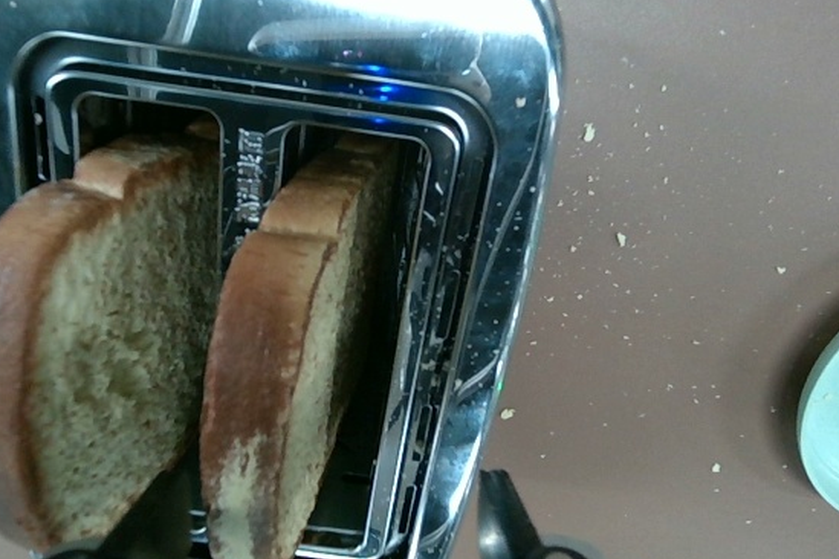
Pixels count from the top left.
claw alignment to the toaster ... 1 centimetre left, 12 centimetres up
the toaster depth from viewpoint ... 13 centimetres
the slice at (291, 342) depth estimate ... 12 centimetres
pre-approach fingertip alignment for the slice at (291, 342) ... 1 centimetre left, 5 centimetres up
